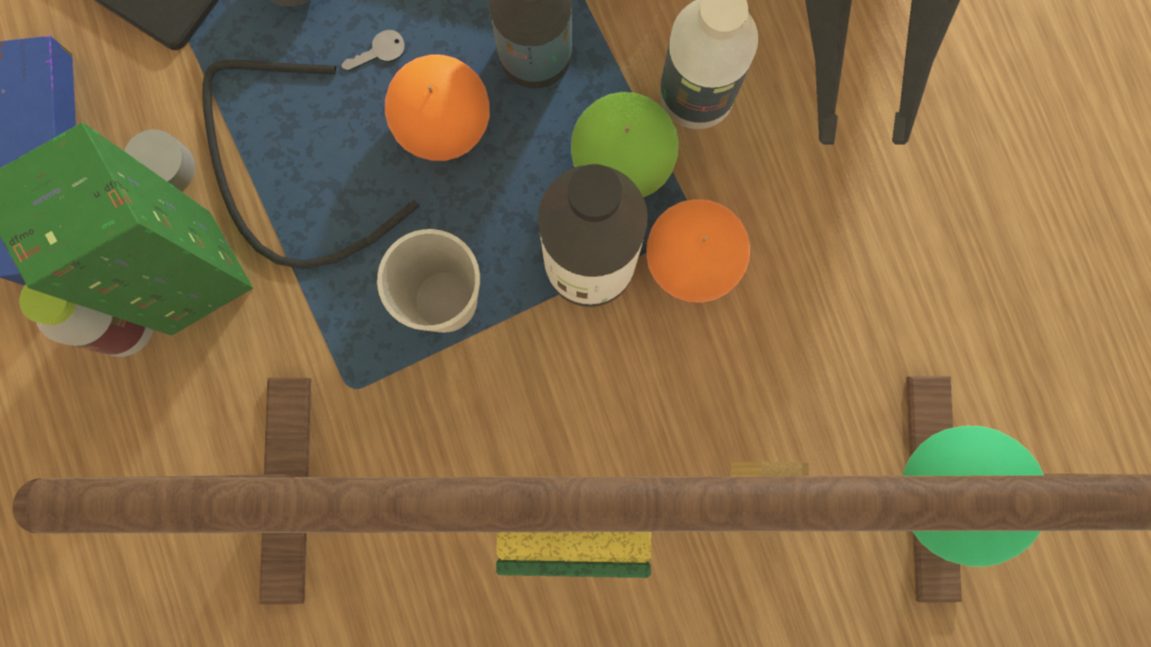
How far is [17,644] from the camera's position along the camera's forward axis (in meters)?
0.76

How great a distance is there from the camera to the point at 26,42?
0.78m

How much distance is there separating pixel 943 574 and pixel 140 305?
22.78 inches

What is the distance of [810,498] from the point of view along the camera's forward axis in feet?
1.33

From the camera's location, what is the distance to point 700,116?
783 millimetres

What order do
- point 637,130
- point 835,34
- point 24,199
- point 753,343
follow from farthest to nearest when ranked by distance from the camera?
point 753,343 > point 637,130 > point 835,34 > point 24,199

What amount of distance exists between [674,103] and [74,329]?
439 millimetres

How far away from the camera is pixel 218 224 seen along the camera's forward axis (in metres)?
0.80

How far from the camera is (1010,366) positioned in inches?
31.01

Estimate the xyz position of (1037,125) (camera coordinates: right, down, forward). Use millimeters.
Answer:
(351, -151, 813)

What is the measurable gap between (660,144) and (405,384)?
0.25 meters

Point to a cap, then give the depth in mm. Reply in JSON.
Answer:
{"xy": [163, 156], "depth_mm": 780}

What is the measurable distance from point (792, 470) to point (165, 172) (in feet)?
1.73

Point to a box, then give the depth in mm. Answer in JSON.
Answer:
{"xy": [113, 234], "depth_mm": 585}

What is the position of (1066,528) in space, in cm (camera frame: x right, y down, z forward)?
(18.9, 7.9, 41.1)

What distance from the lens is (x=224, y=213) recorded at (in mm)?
803

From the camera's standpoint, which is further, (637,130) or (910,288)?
(910,288)

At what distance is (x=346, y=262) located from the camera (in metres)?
0.80

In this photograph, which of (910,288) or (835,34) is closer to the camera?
(835,34)
